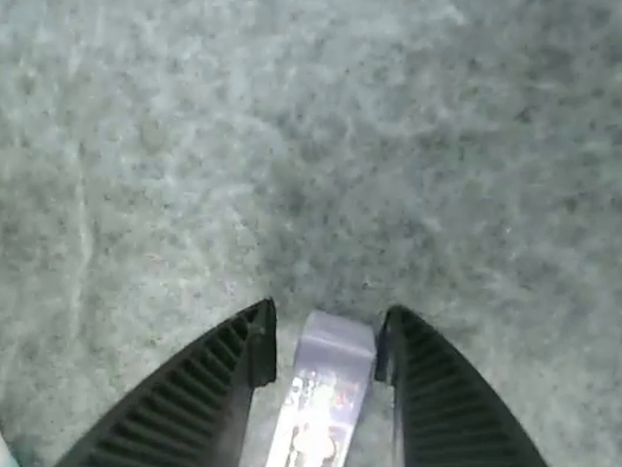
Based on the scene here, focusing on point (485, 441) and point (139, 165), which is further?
point (139, 165)

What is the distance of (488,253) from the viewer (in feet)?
0.379

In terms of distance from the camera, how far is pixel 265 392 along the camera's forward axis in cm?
13.1

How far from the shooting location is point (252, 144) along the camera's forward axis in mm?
120

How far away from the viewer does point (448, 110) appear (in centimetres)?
11.2

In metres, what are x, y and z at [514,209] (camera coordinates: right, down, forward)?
(0.043, -0.005, 0.113)

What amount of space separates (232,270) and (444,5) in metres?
0.074

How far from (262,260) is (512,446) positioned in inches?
2.55

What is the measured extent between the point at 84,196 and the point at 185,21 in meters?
0.047

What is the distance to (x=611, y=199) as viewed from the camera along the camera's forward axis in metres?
0.110

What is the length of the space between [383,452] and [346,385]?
2.4 cm

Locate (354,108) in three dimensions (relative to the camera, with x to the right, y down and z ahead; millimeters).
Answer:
(9, -27, 115)

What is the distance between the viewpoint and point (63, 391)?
0.458ft

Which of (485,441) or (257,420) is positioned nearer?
(485,441)

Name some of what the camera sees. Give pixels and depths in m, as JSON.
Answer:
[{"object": "flat strip", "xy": [314, 422], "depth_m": 0.118}]

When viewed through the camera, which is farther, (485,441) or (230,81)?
(230,81)

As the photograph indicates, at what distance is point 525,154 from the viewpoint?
11.1cm

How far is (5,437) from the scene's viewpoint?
14.5cm
